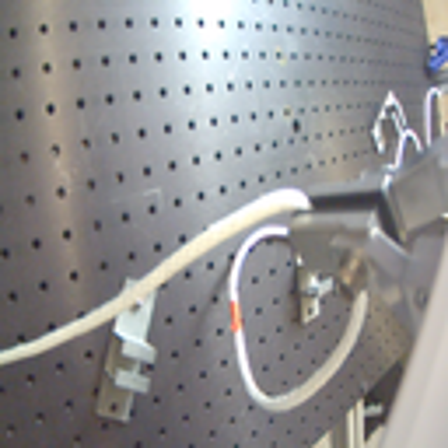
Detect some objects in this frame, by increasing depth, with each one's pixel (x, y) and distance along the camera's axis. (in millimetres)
- metal clip bracket: [127, 351]; 262 mm
- metal clip bracket: [309, 288]; 400 mm
- blue plastic object: [439, 57]; 638 mm

